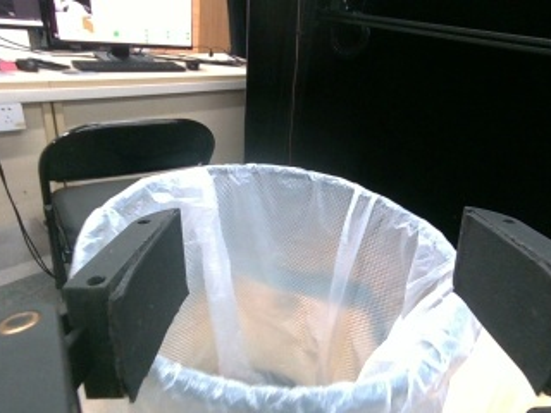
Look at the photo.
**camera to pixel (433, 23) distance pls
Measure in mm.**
Maybe 1214 mm.

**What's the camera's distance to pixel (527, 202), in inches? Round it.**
It's 45 in away.

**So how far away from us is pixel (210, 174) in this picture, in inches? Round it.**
Roughly 12 in from the viewpoint.

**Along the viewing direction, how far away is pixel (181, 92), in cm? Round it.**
It's about 159 cm away.

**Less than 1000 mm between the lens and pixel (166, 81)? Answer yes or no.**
no

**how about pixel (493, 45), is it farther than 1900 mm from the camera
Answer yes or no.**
no

